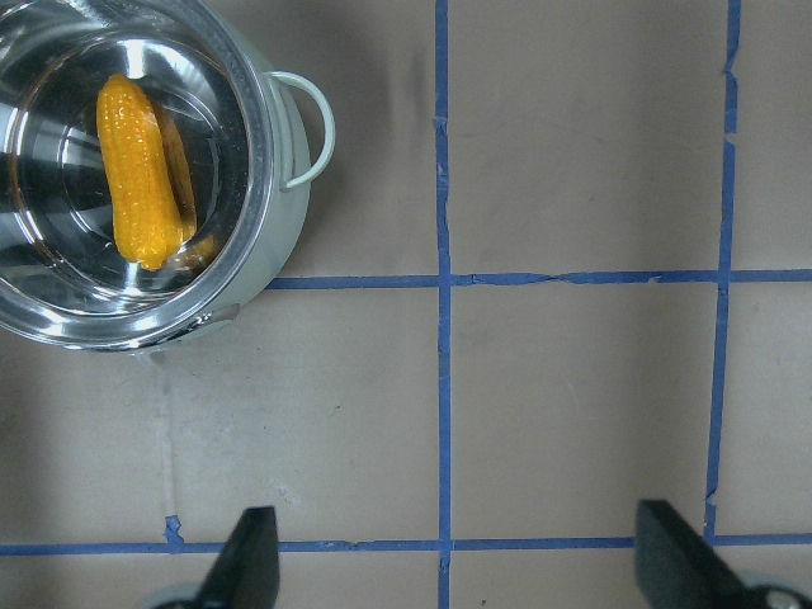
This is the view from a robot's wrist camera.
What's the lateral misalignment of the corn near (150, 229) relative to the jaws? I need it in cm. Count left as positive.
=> 19.4
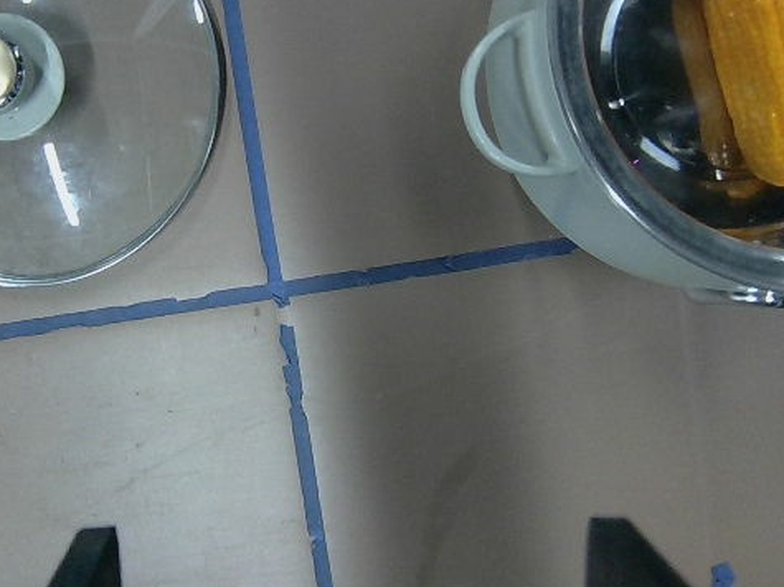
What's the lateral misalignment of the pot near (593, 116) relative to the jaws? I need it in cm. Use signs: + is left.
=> -11.4
